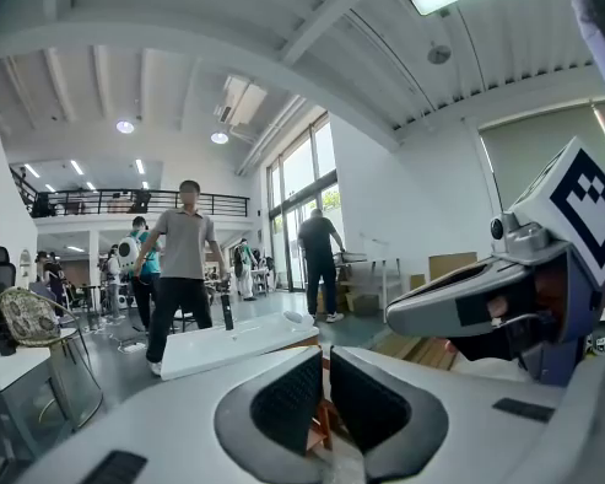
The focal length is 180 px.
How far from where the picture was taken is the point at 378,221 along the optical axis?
277.1 centimetres

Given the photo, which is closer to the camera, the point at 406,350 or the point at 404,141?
the point at 406,350

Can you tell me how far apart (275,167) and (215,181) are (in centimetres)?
227.9

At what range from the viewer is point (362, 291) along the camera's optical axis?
9.054 feet

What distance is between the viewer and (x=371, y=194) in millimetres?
2875

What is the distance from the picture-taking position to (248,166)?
6485mm

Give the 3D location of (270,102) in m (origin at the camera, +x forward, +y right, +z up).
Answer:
(4.689, -0.985, 3.955)

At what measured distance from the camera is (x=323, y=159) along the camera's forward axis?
430.8 centimetres

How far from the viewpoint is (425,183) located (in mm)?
2154

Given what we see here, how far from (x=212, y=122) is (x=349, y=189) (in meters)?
5.366

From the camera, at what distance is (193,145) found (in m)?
6.007

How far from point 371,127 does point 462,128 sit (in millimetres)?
1200

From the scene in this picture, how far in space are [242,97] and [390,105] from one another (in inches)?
155.26

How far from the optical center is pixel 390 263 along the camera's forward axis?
2444 mm

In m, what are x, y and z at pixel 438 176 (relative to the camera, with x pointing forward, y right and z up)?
(1.998, 1.744, 0.894)

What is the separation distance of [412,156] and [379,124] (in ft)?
2.190

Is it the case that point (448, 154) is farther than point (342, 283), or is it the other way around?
point (342, 283)

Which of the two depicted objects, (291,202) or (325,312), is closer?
(325,312)

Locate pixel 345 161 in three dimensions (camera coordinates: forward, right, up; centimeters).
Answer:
(330.1, 77.6, 152.0)

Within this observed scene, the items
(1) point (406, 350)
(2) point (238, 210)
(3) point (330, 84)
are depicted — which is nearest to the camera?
(1) point (406, 350)

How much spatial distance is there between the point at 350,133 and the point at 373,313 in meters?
3.171

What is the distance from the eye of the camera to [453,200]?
6.110 feet

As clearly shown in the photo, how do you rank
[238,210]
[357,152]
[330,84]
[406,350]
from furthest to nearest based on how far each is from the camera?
[238,210] → [357,152] → [330,84] → [406,350]
